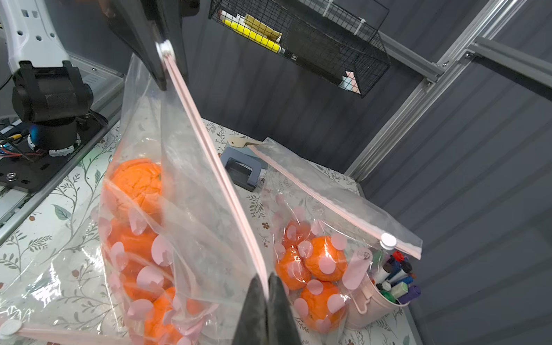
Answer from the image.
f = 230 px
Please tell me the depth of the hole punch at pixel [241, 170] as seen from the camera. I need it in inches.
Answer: The camera sees the hole punch at pixel [241, 170] at a depth of 22.2 inches.
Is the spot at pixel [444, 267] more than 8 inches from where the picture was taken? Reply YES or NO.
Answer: YES
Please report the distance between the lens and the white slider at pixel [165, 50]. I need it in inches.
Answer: As far as I can tell, the white slider at pixel [165, 50] is 5.2 inches from the camera.
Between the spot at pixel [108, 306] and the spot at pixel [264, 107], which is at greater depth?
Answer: Of the spot at pixel [108, 306] and the spot at pixel [264, 107], the more distant from the viewpoint is the spot at pixel [264, 107].
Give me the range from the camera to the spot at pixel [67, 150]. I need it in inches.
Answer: The distance from the camera to the spot at pixel [67, 150] is 15.7 inches.
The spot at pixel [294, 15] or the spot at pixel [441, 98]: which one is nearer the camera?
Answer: Of the spot at pixel [294, 15] and the spot at pixel [441, 98], the camera is closer to the spot at pixel [294, 15].
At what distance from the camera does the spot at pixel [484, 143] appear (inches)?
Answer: The depth at the spot at pixel [484, 143] is 20.3 inches.
